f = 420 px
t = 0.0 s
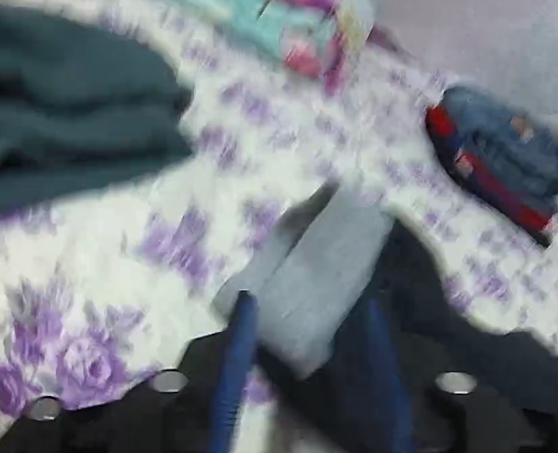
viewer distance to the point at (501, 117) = 0.56 m
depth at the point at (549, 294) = 0.45 m
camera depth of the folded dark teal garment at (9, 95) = 0.19 m
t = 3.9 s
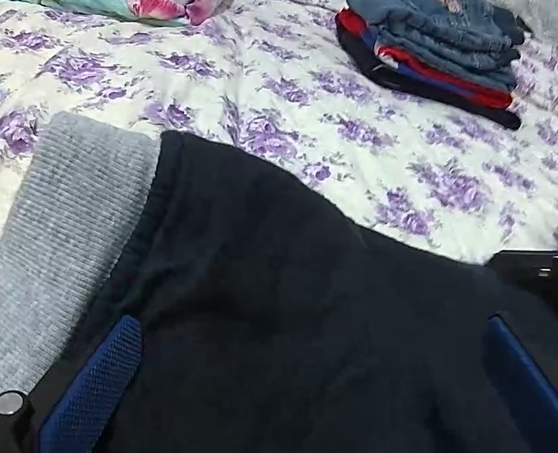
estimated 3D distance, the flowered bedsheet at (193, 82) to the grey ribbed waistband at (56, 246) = 0.21 m
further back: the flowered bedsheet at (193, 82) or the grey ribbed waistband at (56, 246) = the flowered bedsheet
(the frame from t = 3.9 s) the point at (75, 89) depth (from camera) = 0.24 m
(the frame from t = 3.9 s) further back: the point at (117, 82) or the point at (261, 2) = the point at (261, 2)
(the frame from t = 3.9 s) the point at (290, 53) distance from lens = 0.43 m
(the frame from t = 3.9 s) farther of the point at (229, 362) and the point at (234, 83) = the point at (234, 83)
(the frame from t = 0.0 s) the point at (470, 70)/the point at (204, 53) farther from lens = the point at (470, 70)
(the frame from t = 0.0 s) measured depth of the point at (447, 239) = 0.41 m
